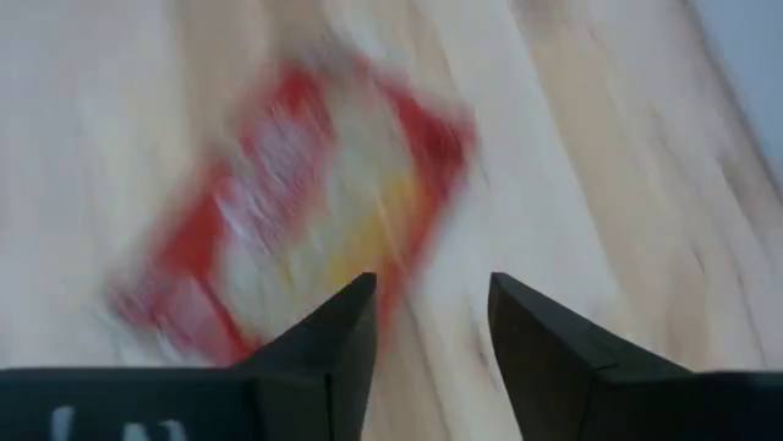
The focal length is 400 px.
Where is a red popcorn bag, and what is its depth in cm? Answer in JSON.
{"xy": [324, 190], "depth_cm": 18.9}
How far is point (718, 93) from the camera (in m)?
0.209
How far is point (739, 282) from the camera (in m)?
0.180
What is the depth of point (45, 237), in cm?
17.7
